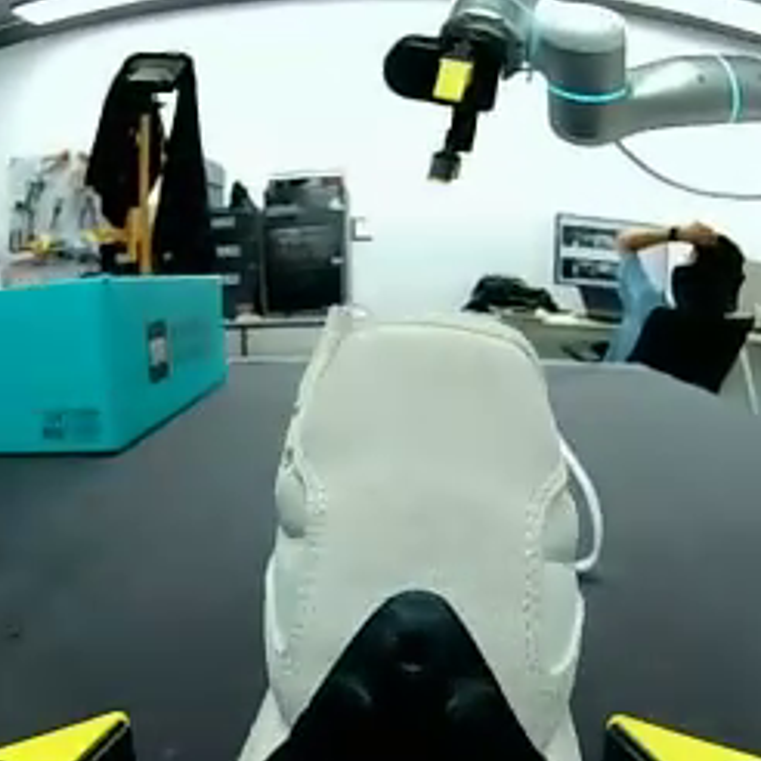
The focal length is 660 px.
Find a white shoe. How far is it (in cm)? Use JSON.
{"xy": [422, 487], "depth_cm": 11.6}
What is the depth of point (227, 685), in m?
0.210
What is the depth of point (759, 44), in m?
2.666
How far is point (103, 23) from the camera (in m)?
2.828
